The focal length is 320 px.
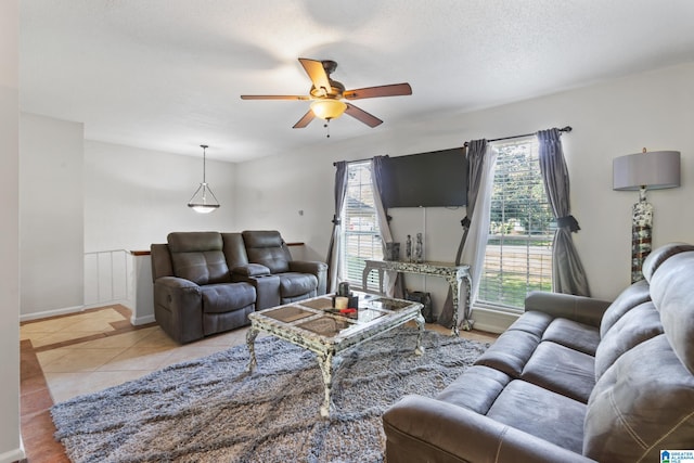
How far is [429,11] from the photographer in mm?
1985

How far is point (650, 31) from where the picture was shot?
2191 millimetres

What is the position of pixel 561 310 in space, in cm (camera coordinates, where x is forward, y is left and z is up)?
(262, -178, -66)

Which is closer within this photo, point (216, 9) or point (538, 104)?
point (216, 9)

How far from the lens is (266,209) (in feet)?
21.4

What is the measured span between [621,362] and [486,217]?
2520 millimetres

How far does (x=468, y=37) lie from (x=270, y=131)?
316 centimetres

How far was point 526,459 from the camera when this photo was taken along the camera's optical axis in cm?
91

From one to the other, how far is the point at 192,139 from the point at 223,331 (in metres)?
3.30

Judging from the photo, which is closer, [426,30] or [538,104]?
[426,30]

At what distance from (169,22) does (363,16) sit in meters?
1.29

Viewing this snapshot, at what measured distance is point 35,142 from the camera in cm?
402

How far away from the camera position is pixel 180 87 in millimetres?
3143

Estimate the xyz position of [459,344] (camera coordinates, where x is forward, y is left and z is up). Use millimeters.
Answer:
(3219, -1142, -1148)

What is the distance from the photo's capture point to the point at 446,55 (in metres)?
2.52

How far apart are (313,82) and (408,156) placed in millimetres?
2169

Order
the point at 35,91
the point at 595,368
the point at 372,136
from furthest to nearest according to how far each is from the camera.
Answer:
the point at 372,136
the point at 35,91
the point at 595,368

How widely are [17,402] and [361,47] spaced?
9.98 ft

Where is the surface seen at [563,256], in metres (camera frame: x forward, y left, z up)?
(3.13, -2.14, -0.25)

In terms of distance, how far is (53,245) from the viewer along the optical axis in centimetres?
417

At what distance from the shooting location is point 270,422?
1.97m

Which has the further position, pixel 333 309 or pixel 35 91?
pixel 35 91

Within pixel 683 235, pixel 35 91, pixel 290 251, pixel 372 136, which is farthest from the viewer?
pixel 290 251
